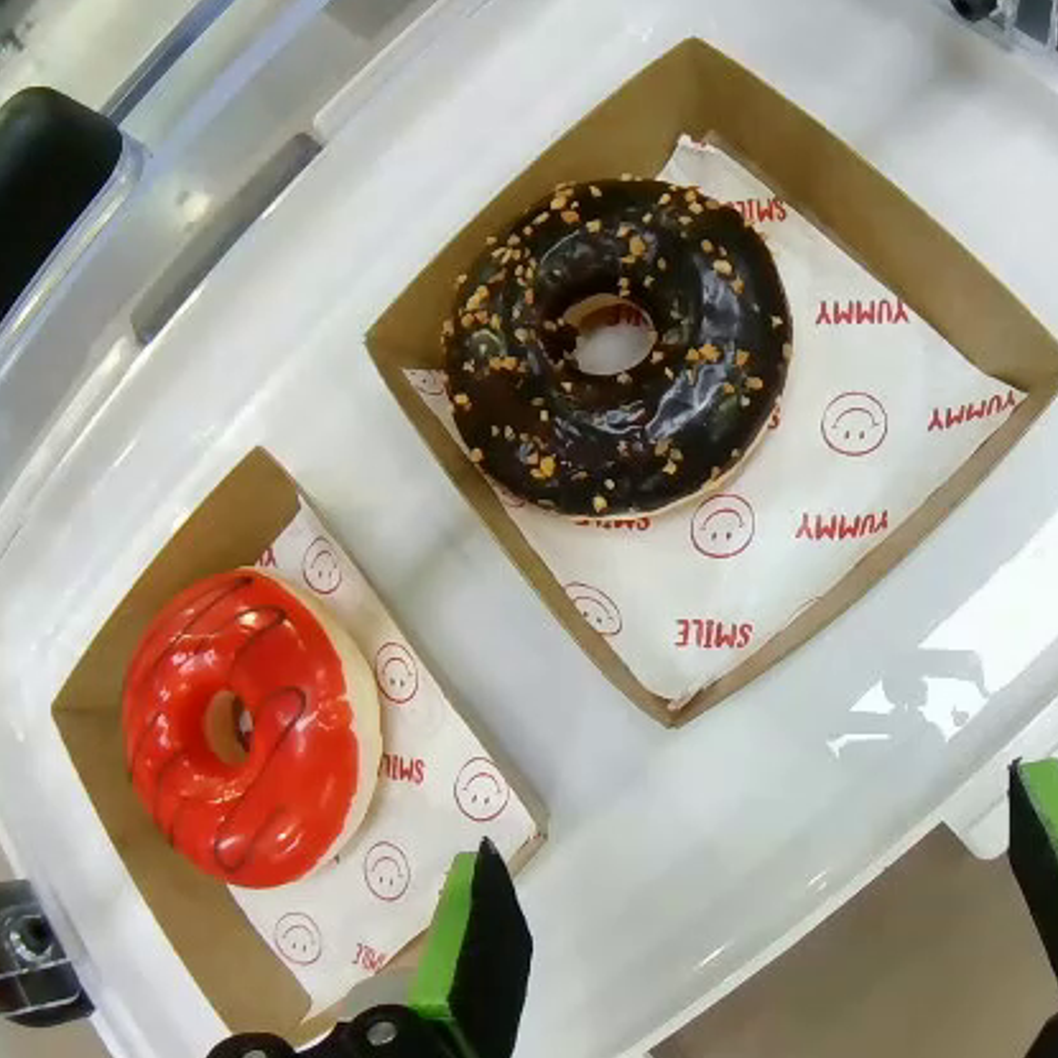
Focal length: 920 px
Q1. In the photo, does the red donut at (274, 814) lie right or left of the chocolate donut at (630, 442)?
A1. left

Q2. Robot gripper fingers open to 5 in: is the chocolate donut at (630, 442) too wide to fit between them?
A2. no

Q3. Is the chocolate donut at (630, 442) down or up from the red donut at (274, 814) as it appears in the image?
A3. up

